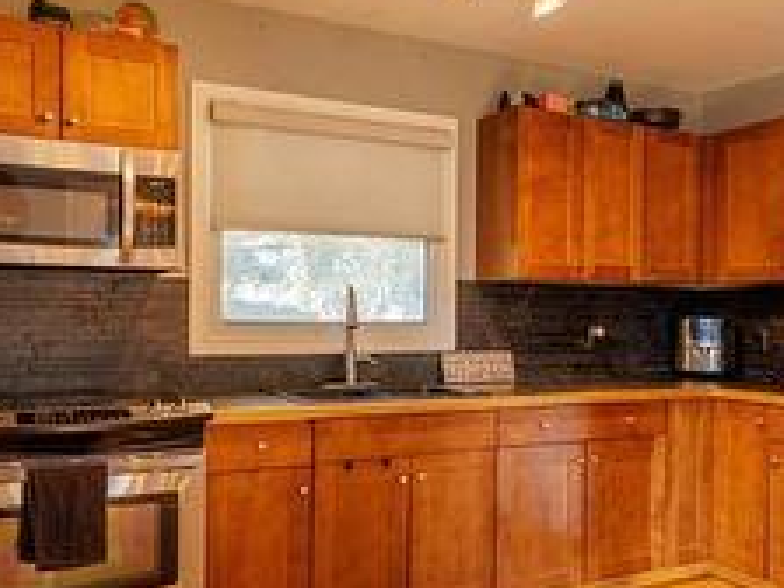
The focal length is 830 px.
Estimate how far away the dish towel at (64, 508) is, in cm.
241.4
